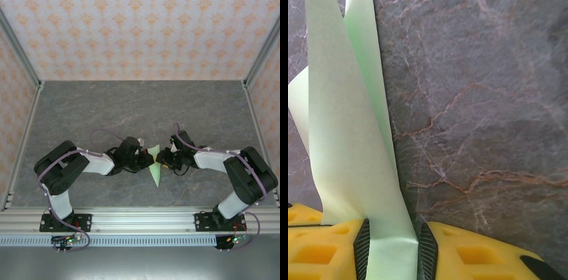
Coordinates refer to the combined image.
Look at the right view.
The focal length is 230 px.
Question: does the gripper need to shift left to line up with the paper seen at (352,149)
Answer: yes

